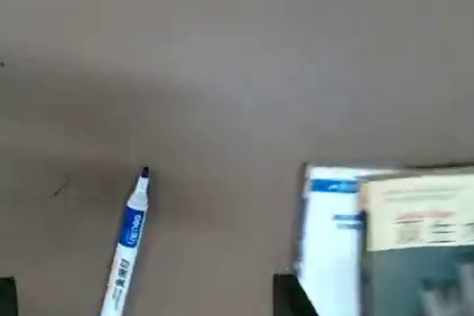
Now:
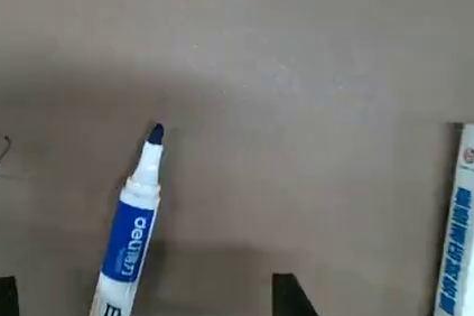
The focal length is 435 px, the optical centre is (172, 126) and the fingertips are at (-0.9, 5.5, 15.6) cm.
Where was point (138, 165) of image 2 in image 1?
[135, 189]
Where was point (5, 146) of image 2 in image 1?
[65, 179]
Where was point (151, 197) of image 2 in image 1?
[143, 205]
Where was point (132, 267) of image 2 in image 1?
[134, 240]
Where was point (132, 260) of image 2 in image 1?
[134, 236]
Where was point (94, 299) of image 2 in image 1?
[115, 256]
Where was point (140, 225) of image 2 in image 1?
[138, 219]
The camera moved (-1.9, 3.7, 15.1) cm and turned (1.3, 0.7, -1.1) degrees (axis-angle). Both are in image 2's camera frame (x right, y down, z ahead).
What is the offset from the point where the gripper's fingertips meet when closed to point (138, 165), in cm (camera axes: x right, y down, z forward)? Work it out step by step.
Match in image 1: (135, 189)
Lens distortion: small
With the camera's turn undone = (135, 189) rotated by (-1.3, -0.7, 1.1) degrees = (128, 198)
Shift in y = 198 − 165 = 33 px
Pixels from centre = 198 − 126 = 72 px
Depth = (focal length × move down − pixels from centre × move ahead) / shift = (435 × 3.7 − 72 × 15.1) / 33 = (1609.5 − 1087.2) / 33 = 522.3 / 33 = 15.8 cm
Right of the camera = (x − centre x) × depth / focal length = (138 − 172) × 15.8 / 435 = -1.2 cm
Down from the camera = (y − centre y) × depth / focal length = (165 − 126) × 15.8 / 435 = 1.4 cm
Offset = (right, down, depth) − fingertips = (-1.2, 1.4, 15.8) − (-0.9, 5.5, 15.6) = (-0.3, -4.1, 0.2) cm
If I closed now, would that point be between the fingertips? no
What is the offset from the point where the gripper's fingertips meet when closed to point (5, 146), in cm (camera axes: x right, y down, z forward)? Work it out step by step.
Match in image 1: (65, 179)
Lens distortion: small
With the camera's turn undone = (65, 179) rotated by (-1.3, -0.7, 1.1) degrees = (58, 187)
Shift in x = 58 − 5 = 53 px
Pixels from centre = 58 − 172 = -114 px
Depth = (focal length × move right − pixels from centre × move ahead) / shift = (435 × (-1.9) − (-114) × 15.1) / 53 = (-826.5 − (-1721.4)) / 53 = 894.9 / 53 = 16.9 cm
Right of the camera = (x − centre x) × depth / focal length = (5 − 172) × 16.9 / 435 = -6.5 cm
Down from the camera = (y − centre y) × depth / focal length = (146 − 126) × 16.9 / 435 = 0.8 cm
Offset = (right, down, depth) − fingertips = (-6.5, 0.8, 16.9) − (-0.9, 5.5, 15.6) = (-5.6, -4.7, 1.3) cm
If I closed now, would that point be between the fingertips? no
